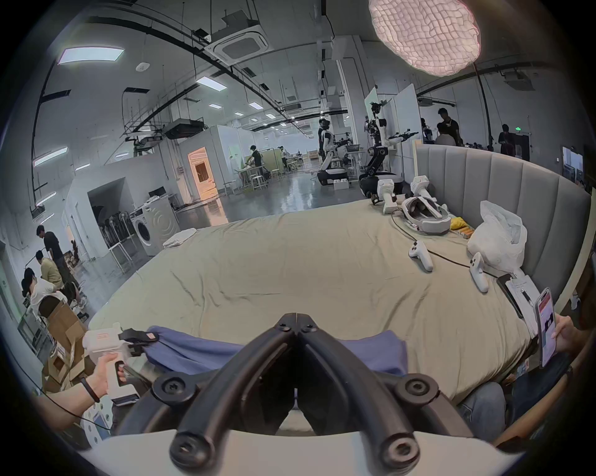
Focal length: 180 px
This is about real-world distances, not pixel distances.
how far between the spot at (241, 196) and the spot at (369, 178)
Around 4.03 metres
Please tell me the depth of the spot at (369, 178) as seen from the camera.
Around 2.45 metres
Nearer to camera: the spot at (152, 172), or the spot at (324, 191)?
The spot at (324, 191)
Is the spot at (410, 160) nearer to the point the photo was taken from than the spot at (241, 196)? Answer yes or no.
Yes
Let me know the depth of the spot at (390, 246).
Around 0.61 metres
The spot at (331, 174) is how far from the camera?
Around 3.77 metres
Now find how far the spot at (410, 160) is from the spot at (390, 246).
Around 2.86 metres
